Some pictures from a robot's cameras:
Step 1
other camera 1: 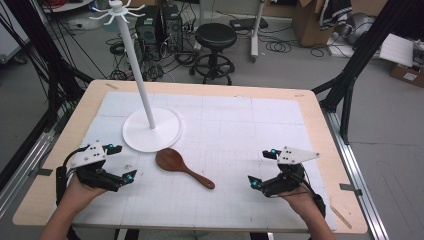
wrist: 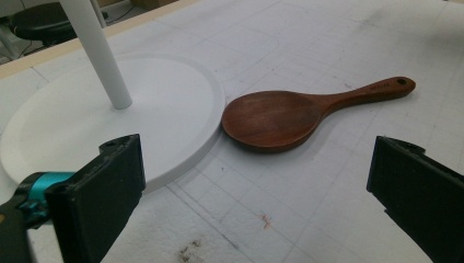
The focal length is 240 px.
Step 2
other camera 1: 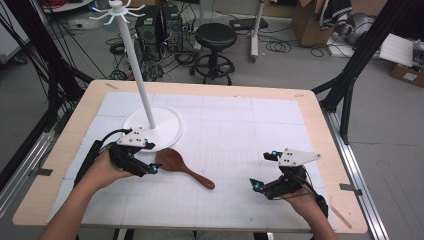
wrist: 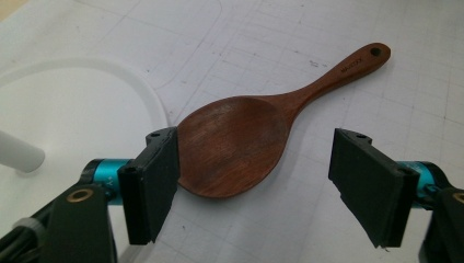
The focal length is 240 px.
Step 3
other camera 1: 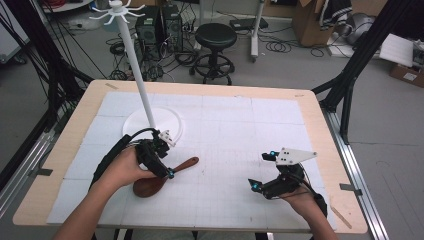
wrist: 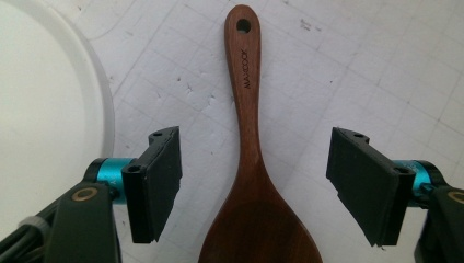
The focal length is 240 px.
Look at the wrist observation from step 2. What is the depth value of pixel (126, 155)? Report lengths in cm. 17.4
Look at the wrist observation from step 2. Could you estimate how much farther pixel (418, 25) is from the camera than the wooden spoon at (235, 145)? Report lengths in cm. 6.4
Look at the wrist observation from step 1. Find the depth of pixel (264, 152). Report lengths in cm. 20.3
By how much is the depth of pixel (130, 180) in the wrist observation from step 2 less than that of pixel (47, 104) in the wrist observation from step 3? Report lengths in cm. 7.5
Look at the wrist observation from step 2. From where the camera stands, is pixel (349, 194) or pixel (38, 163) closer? pixel (349, 194)
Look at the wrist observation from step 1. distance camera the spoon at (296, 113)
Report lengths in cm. 22.0
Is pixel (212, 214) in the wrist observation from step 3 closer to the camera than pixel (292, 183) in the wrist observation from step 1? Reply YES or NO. YES.
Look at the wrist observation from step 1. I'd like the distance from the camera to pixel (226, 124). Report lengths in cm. 21.0
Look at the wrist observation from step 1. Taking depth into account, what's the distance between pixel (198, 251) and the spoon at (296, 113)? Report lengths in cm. 14.1
